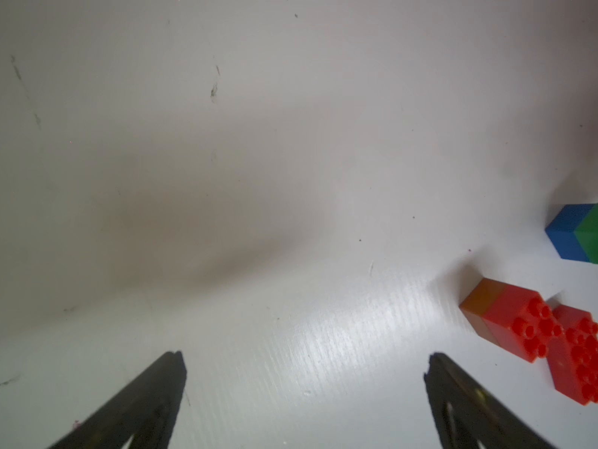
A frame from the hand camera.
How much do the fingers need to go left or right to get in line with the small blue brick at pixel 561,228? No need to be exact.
Right 20 centimetres.

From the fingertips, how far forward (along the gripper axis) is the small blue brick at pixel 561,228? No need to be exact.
Roughly 11 centimetres.

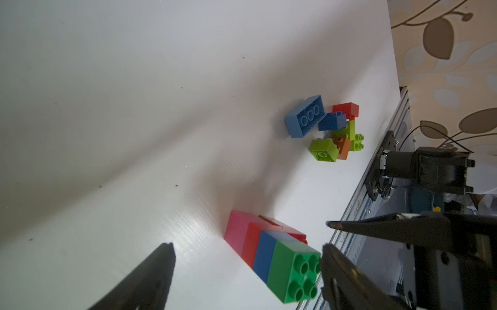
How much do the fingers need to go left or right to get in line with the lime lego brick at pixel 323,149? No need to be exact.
Right 11 centimetres.

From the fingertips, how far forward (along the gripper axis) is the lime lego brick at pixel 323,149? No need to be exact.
Roughly 17 centimetres.

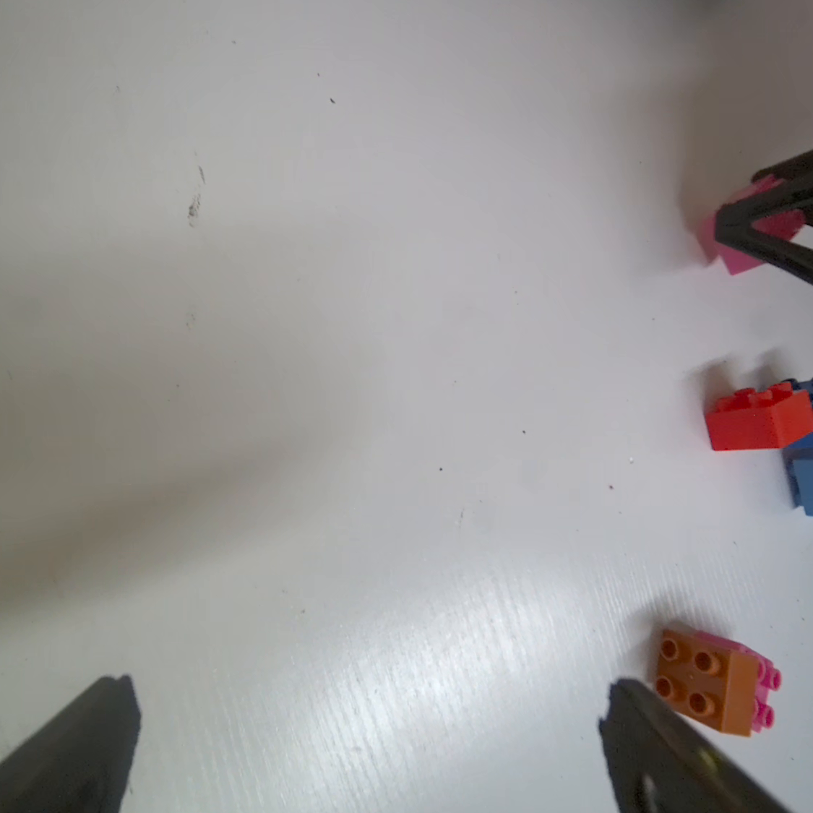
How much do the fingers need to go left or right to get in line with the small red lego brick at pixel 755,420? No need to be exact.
Right 19 centimetres.

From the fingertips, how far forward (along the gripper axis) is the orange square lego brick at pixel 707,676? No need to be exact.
Roughly 8 centimetres.

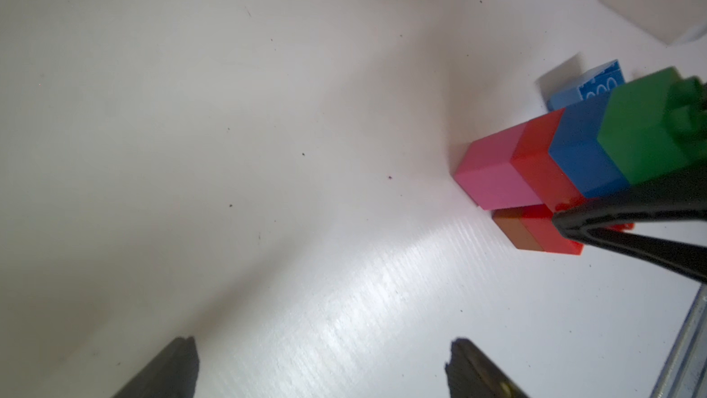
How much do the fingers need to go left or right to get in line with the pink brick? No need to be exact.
Right 10 centimetres.

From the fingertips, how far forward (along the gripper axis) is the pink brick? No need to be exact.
Roughly 10 centimetres.

